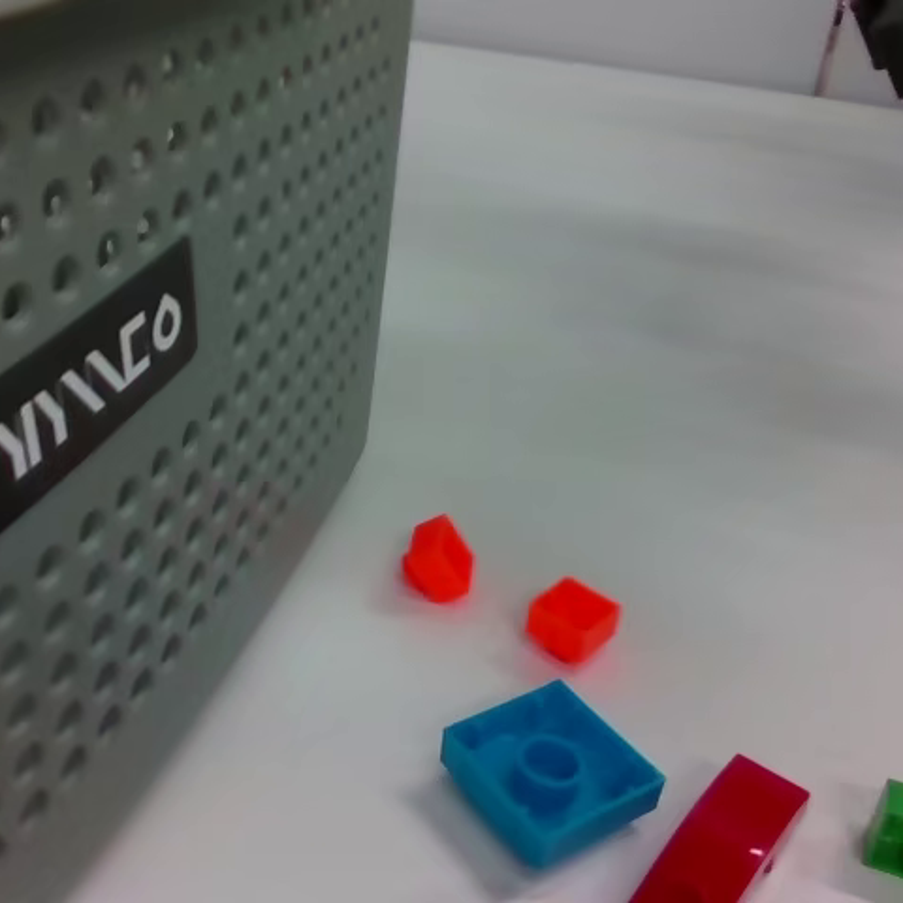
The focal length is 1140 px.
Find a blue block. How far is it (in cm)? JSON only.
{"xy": [555, 781], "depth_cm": 22.6}
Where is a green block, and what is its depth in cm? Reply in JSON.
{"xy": [900, 845], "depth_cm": 22.2}
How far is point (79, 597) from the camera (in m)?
0.175
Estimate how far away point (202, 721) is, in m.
0.251
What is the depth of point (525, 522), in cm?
32.0
